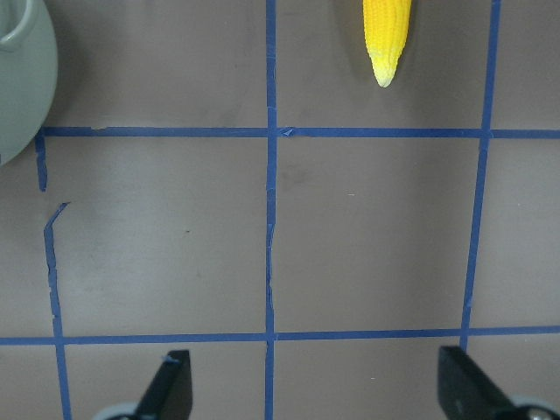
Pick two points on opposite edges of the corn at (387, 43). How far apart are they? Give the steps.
Actual size ≈ 3.7 cm
Edges: (366, 43), (404, 43)
Apparent size = 404 − 366 = 38 px
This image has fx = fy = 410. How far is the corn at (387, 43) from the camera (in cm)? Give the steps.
Distance = focal length × actual size / apparent size = 410 × 3.7 / 38 = 39.9 cm
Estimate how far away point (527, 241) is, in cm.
47.9
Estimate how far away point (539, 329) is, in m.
0.50
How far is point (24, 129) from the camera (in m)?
0.38
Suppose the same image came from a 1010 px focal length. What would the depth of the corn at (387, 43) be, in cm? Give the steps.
Distance = focal length × actual size / apparent size = 1010 × 3.7 / 38 = 98.3 cm
